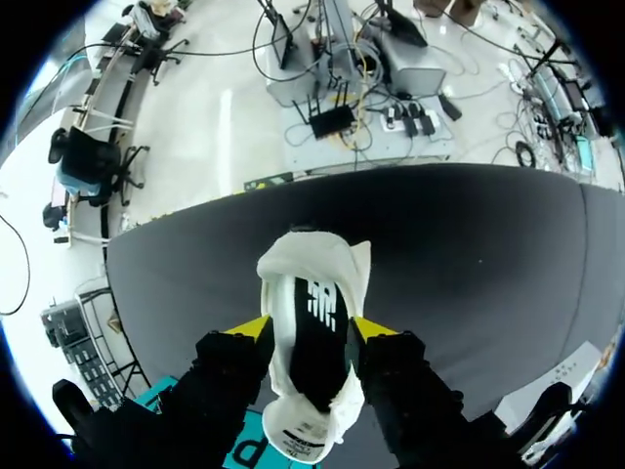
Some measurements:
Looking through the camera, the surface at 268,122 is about 102.5 cm away.
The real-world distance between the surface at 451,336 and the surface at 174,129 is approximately 199.5 cm.
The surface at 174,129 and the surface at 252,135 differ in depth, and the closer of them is the surface at 252,135.
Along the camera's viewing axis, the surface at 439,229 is 19.1 cm out.
